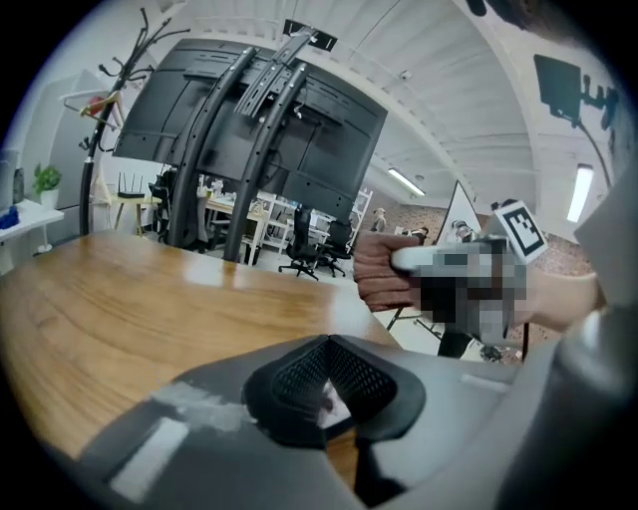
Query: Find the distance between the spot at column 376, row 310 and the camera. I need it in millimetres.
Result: That's 152 millimetres.
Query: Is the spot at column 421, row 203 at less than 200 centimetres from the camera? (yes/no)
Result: no
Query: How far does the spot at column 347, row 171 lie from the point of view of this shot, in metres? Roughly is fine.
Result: Around 0.62 metres.
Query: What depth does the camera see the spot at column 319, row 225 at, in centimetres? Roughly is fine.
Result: It's about 335 centimetres away.
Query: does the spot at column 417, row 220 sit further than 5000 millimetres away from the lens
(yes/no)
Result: no
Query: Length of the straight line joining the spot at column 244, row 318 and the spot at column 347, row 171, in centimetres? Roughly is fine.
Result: Around 67 centimetres, point to point.
